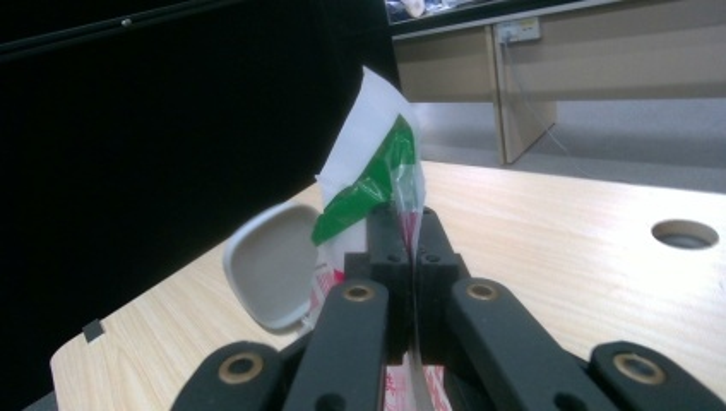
Prompt: how far away is the surface at (550, 117) from the camera in this shot
Answer in feet.
Response: 6.6 feet

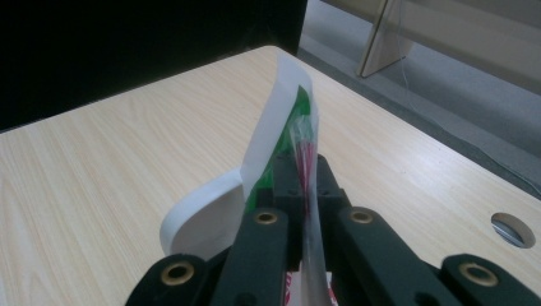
Prompt: how far away is the surface at (251, 29) from the camera in this shot
Answer in feet.
Response: 4.1 feet

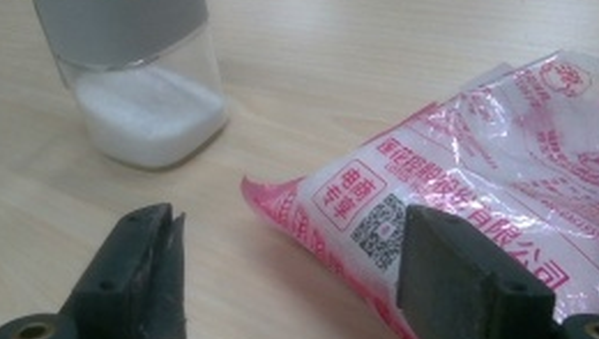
Prompt: how far away is the surface at (81, 183) from the camera in this shot
Answer in feet.
Response: 0.9 feet

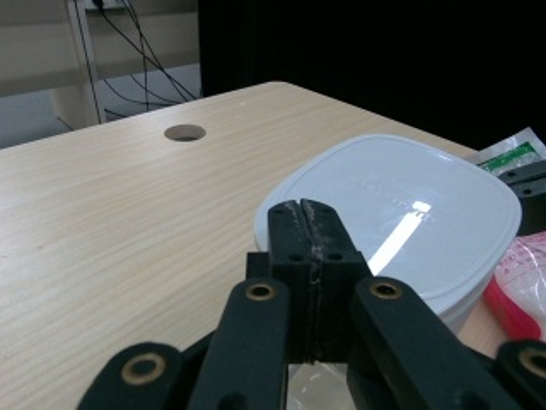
Prompt: how far away is the surface at (24, 41) from the camera in this shot
Answer in feet.
Response: 4.3 feet

